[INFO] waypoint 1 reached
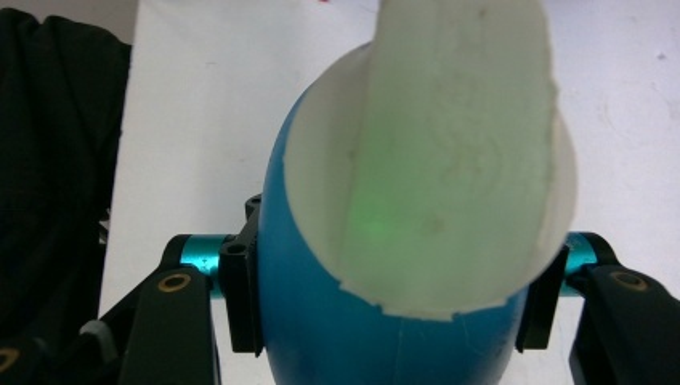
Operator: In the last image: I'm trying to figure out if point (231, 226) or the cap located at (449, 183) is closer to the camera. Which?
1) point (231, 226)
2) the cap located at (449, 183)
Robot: 2)
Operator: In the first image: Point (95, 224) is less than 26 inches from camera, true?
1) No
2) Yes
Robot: 2)
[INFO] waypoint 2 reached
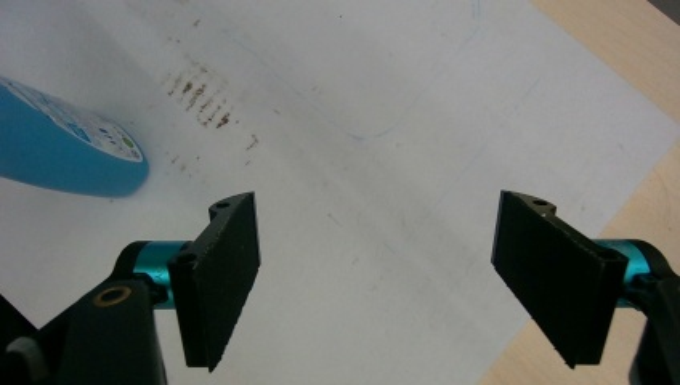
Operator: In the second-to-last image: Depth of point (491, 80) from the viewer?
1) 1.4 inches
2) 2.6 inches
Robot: 2)
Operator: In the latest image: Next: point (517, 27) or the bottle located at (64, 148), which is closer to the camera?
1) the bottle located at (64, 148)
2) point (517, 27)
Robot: 1)
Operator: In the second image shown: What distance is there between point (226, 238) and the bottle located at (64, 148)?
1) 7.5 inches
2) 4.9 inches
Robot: 1)
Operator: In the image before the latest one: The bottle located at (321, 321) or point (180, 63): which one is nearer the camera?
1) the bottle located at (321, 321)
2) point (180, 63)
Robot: 1)
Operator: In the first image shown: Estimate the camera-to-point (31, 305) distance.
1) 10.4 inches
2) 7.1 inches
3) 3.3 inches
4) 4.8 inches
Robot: 1)
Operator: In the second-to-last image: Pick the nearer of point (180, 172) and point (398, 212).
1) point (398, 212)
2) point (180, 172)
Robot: 1)
